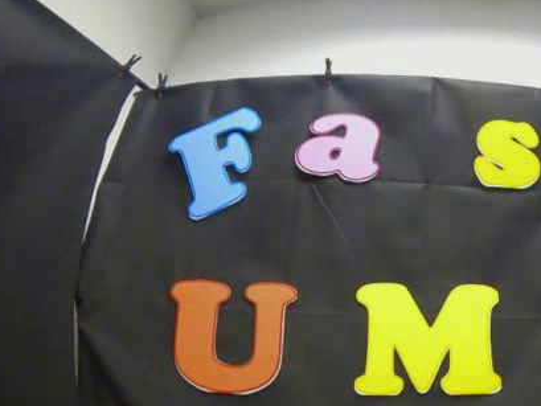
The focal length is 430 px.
camera to the spot at (x=320, y=397) distance pls
83.2 cm

What depth would a depth sensor at the camera report for the spot at (x=474, y=66)?
122.7 cm

What's the distance from my viewpoint to the spot at (x=488, y=370)?
74.9 cm

How far apart are the spot at (x=488, y=370) and the spot at (x=441, y=123) in real space, point to point?
75.3 cm

Is the spot at (x=365, y=259) or is the spot at (x=404, y=86) the farther one from the camera?
The spot at (x=404, y=86)

If I'm looking through this camera, how far away is the spot at (x=166, y=243)?
107.5 cm

i need the depth for the spot at (x=441, y=123)
108.9 cm

Estimate how far the spot at (x=404, y=86) lies from the spot at (x=166, y=243) in the physical scene.
81.7 cm

